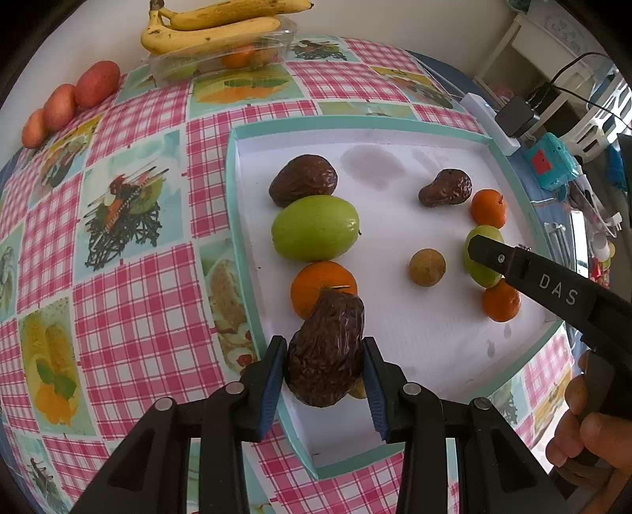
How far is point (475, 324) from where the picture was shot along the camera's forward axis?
0.167m

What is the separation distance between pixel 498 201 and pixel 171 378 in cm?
29.0

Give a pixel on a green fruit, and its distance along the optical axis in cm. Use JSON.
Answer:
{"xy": [315, 228], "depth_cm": 12.7}

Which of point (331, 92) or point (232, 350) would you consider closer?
point (232, 350)

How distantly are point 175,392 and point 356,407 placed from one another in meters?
0.117

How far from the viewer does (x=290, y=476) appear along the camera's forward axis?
0.119 meters

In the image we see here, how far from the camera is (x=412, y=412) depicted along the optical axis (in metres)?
0.065

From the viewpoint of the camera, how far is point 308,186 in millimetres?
141

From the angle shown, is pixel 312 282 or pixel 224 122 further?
pixel 224 122

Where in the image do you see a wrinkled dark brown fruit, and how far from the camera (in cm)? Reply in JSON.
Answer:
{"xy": [324, 354], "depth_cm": 9.9}

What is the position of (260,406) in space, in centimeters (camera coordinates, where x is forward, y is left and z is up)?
(6.9, 1.9, -4.1)

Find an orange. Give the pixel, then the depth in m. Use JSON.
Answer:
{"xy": [311, 288], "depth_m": 0.125}

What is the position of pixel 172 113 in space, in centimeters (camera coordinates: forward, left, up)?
(16.7, 14.7, 16.4)

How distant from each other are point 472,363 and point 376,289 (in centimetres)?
10.5

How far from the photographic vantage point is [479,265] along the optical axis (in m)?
0.147

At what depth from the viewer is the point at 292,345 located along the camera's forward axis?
107 mm

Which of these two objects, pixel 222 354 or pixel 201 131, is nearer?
pixel 222 354

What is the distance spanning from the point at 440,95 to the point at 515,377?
385mm

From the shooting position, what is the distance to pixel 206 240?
15.0 cm

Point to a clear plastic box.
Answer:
(221, 59)

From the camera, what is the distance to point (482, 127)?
9.69 inches
